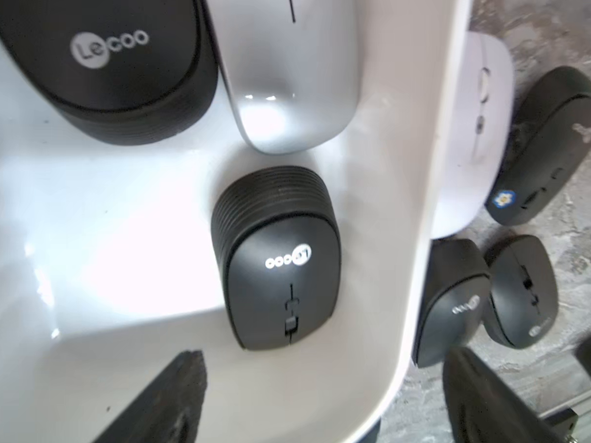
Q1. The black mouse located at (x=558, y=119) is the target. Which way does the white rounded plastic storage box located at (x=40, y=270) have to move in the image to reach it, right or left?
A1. right

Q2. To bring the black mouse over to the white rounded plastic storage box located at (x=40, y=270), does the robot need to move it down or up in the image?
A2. down

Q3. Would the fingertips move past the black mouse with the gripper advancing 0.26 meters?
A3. Yes

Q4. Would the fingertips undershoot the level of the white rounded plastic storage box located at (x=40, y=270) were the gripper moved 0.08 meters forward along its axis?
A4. No

